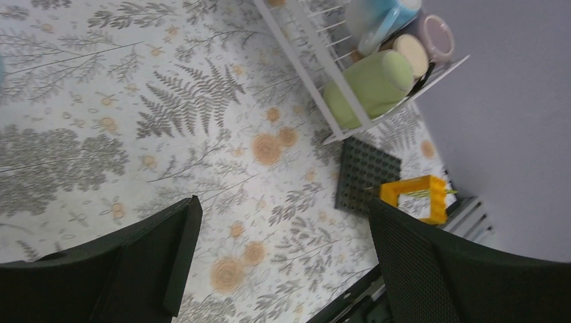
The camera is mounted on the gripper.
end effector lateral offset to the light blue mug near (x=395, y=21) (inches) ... right by 6
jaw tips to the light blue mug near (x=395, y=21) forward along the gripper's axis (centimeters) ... 36
